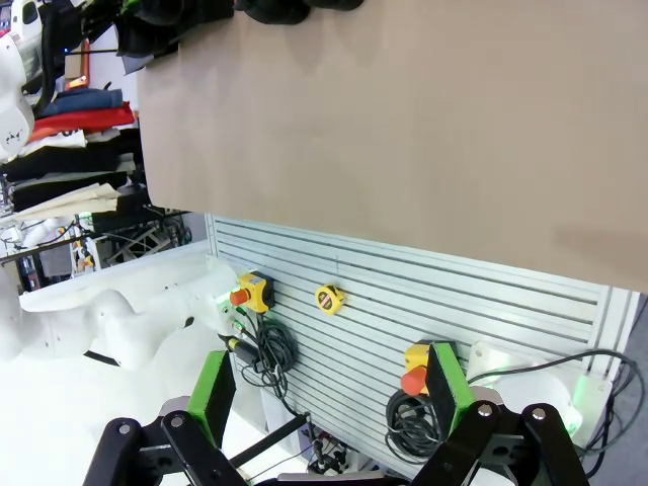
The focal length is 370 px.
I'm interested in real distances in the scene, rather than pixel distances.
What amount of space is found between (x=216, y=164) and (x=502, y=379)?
634 millimetres

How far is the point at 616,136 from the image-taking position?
0.781 feet

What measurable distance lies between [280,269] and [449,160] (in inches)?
22.22

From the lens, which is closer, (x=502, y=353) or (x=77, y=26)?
(x=77, y=26)

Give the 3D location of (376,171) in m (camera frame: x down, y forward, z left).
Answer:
(-0.094, 0.438, -0.065)

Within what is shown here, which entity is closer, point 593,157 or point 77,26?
point 593,157

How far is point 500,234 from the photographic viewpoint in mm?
348

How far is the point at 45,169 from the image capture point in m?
1.33

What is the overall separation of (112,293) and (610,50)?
100.2 centimetres

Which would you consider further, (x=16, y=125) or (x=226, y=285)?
(x=226, y=285)

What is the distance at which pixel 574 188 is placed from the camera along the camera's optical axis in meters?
0.28

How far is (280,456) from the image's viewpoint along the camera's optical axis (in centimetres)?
94.6

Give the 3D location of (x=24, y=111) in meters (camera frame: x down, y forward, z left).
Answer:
(-0.190, 0.360, 0.412)

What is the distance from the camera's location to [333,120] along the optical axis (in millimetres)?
459

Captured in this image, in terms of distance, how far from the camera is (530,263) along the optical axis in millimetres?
332

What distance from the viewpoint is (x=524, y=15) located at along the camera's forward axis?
0.848 feet

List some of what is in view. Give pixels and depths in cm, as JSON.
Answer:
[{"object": "slatted wall", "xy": [425, 294], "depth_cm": 59.7}]

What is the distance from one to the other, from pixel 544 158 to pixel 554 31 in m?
0.12
